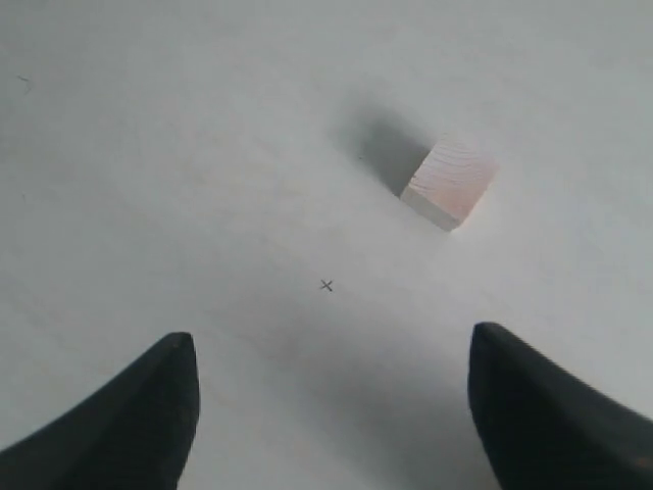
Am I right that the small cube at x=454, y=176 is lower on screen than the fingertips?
No.
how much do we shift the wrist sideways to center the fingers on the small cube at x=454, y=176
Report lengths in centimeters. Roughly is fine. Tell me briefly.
Roughly 7 centimeters right.
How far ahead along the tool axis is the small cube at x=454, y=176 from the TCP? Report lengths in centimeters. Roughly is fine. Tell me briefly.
The small cube at x=454, y=176 is 18 centimeters ahead.
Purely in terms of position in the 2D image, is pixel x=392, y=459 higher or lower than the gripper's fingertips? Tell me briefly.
Pixel x=392, y=459 is lower in the 2D image.
